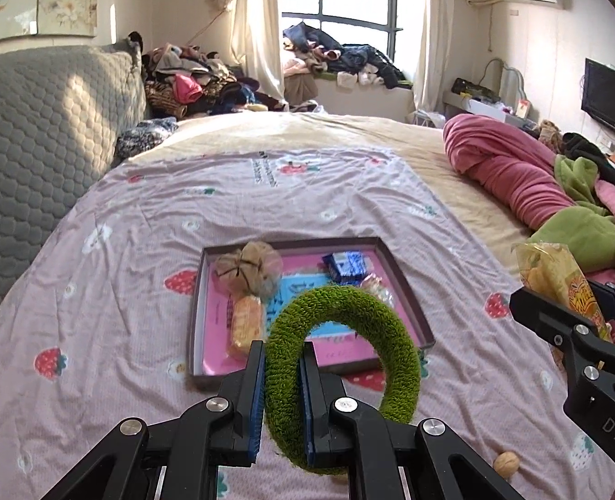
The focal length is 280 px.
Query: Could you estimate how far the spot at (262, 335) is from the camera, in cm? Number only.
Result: 32.8
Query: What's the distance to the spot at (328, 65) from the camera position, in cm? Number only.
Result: 234.7
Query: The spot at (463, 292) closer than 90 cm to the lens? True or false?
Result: True
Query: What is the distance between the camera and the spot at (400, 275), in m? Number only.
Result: 0.419
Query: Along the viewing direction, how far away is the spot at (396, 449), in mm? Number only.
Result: 59
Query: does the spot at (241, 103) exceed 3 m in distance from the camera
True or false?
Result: False
